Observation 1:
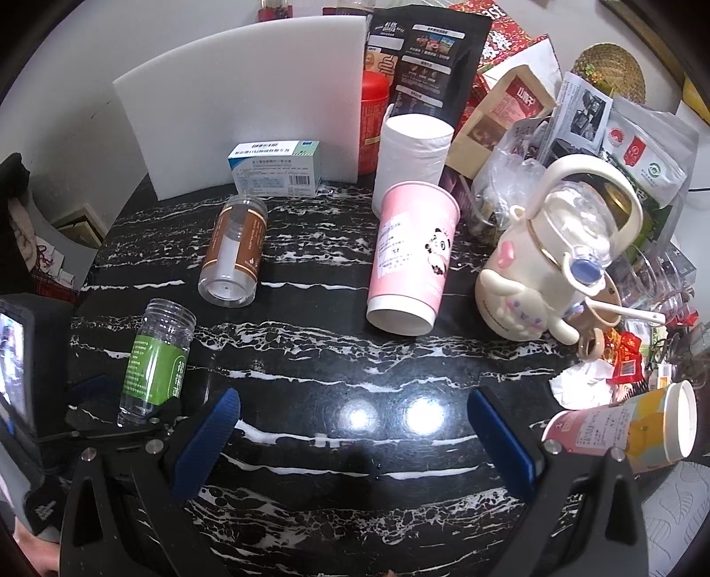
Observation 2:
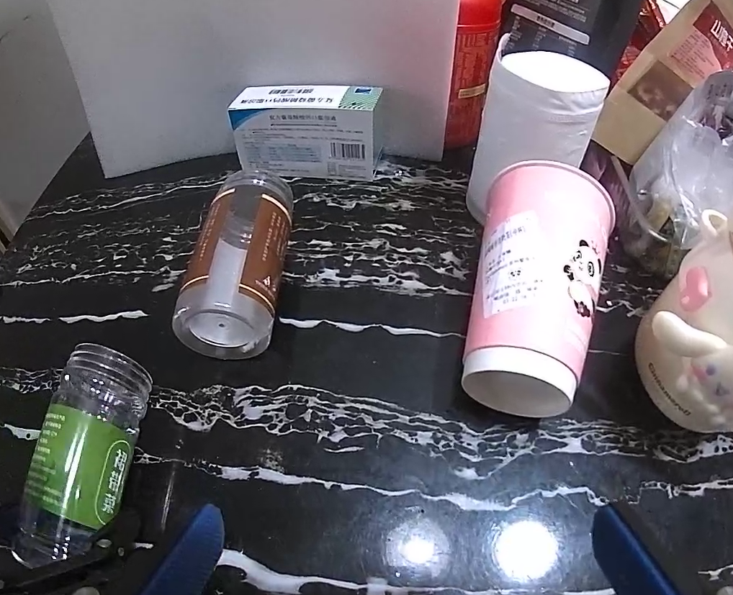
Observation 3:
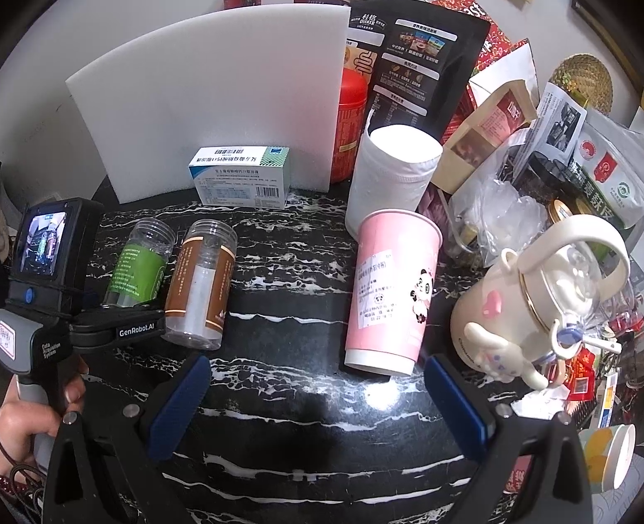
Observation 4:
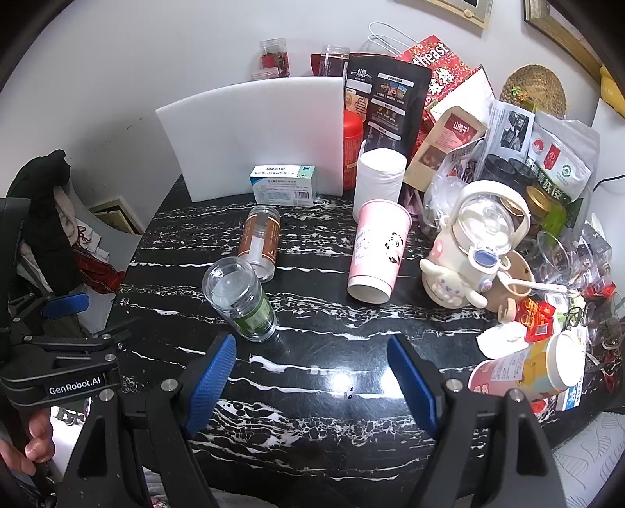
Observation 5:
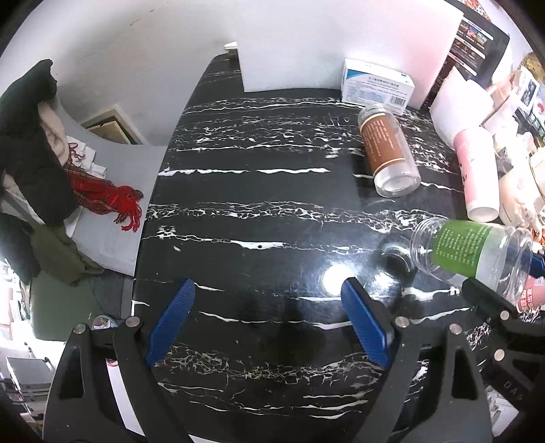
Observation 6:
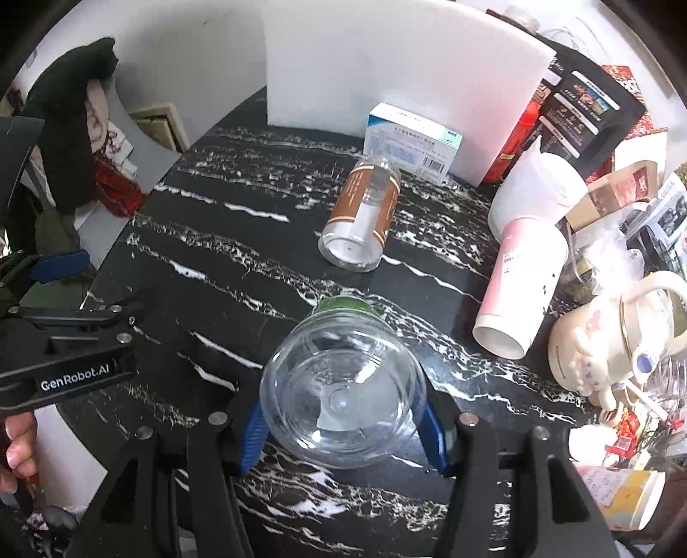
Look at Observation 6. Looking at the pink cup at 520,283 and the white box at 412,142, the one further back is the white box.
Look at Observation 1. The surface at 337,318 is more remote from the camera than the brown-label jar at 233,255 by 4 cm.
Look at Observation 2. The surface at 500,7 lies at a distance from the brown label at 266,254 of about 28 cm.
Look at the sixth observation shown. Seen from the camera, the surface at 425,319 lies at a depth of 26 cm.
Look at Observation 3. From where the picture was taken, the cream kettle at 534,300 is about 14 cm away.
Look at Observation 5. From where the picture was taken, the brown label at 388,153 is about 20 cm away.
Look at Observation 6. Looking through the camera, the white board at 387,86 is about 26 cm away.
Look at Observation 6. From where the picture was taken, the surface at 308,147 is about 35 cm away.
